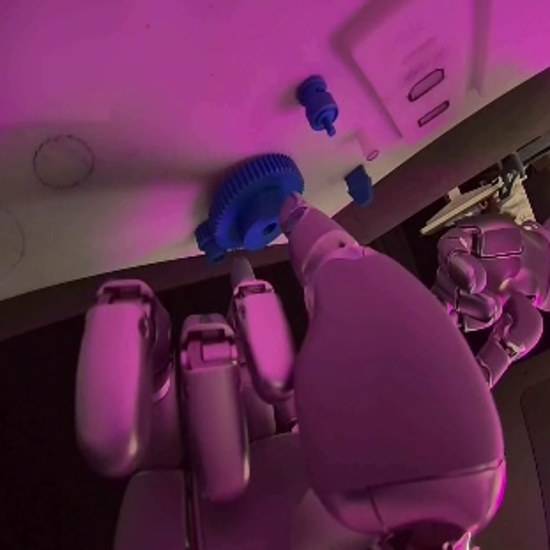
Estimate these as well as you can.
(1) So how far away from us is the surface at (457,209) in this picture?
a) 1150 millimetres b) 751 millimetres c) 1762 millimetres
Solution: a
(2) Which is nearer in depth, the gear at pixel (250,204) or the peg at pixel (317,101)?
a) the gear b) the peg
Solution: b
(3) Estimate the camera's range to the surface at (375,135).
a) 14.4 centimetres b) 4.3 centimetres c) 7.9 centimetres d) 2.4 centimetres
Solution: a
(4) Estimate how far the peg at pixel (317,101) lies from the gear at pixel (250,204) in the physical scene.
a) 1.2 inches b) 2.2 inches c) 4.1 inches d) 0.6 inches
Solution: b
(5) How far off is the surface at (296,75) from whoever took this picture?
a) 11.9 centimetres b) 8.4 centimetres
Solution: b
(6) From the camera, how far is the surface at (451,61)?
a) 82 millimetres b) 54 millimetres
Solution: a
